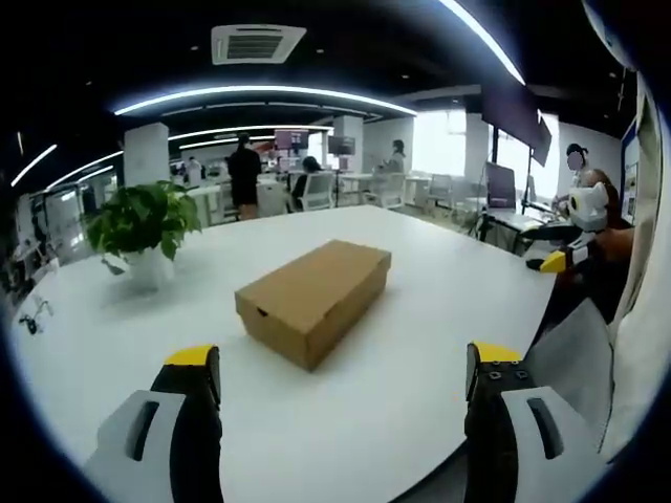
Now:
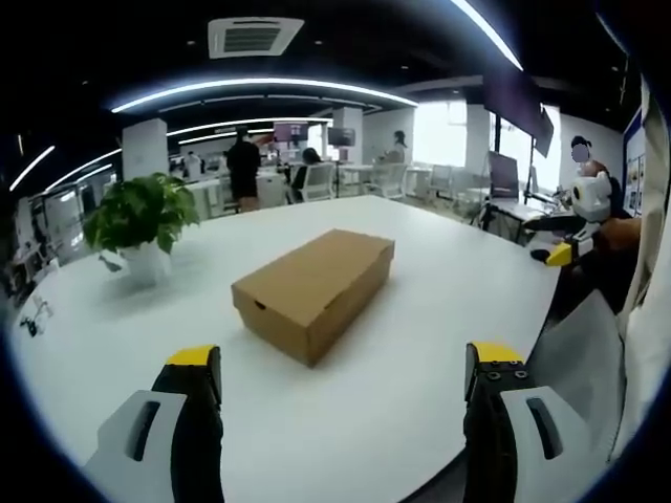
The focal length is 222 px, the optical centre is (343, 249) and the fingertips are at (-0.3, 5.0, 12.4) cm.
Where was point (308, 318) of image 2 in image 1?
[308, 324]
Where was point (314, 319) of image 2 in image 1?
[313, 326]
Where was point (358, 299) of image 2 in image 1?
[356, 307]
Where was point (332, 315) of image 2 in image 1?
[331, 323]
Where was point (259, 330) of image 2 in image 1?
[261, 336]
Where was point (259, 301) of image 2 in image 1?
[261, 308]
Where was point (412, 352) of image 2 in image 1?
[408, 358]
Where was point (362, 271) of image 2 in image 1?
[360, 281]
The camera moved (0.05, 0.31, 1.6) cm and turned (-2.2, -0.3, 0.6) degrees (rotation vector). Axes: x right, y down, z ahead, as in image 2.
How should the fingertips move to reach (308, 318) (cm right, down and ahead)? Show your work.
In image 1: (308, 324)
Lens distortion: small
With the camera's turn undone = (308, 324) rotated by (2.2, 0.3, -0.6) degrees = (310, 315)
Parallax in y = 315 − 318 = -3 px, too small to triangulate
Depth by eye ≈ 25.4 cm
Right of the camera ≈ -4.2 cm
Down from the camera ≈ 8.2 cm
Offset = (right, down, depth) − fingertips = (-4.2, 8.2, 25.4) − (-0.3, 5.0, 12.4) = (-3.9, 3.2, 13.0) cm
Would the fingertips close on that exact spot? no
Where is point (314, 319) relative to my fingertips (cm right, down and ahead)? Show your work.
In image 1: (313, 326)
Lens distortion: small
With the camera's turn undone = (313, 326) rotated by (2.2, 0.3, -0.6) degrees = (315, 317)
Parallax in y = 317 − 319 = -2 px, too small to triangulate
Depth by eye ≈ 25.3 cm
Right of the camera ≈ -3.5 cm
Down from the camera ≈ 8.2 cm
Offset = (right, down, depth) − fingertips = (-3.5, 8.2, 25.3) − (-0.3, 5.0, 12.4) = (-3.2, 3.2, 12.9) cm
Would the fingertips close on that exact spot? no
